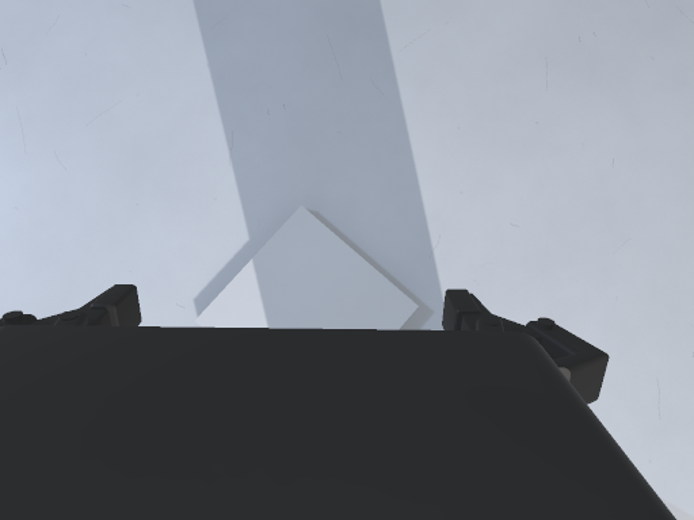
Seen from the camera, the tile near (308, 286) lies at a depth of 23 centimeters.
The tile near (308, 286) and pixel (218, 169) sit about 8 centimeters from each other.
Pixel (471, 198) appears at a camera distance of 24 centimeters.
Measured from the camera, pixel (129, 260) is 24 centimeters away.
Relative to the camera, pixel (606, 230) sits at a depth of 24 centimeters.
